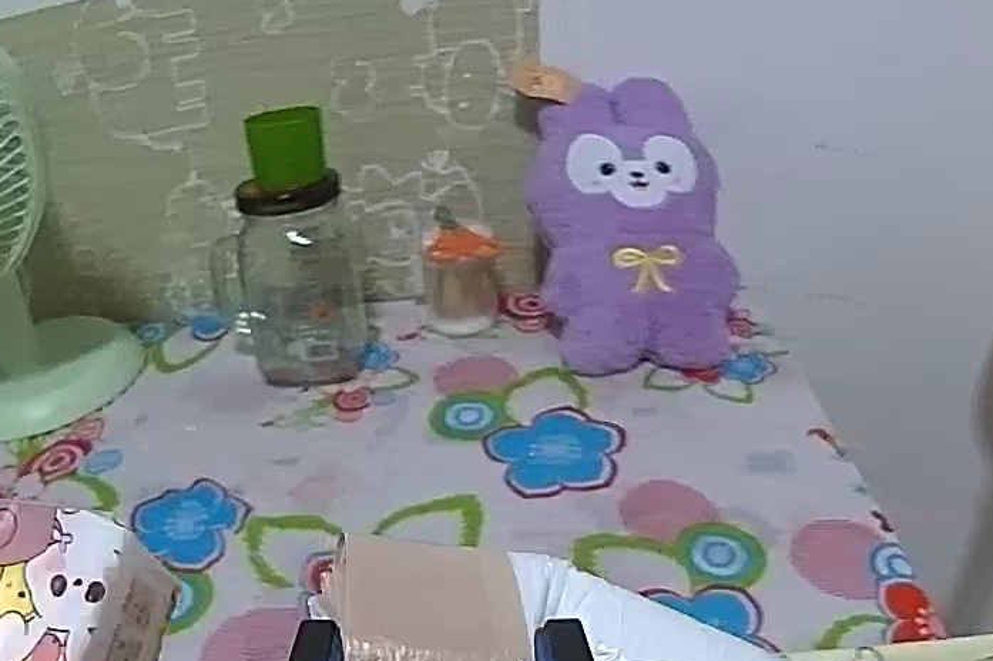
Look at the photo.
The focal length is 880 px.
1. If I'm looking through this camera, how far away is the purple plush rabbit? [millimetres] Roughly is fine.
approximately 574 mm
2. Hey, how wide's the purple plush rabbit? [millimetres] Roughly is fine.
approximately 121 mm
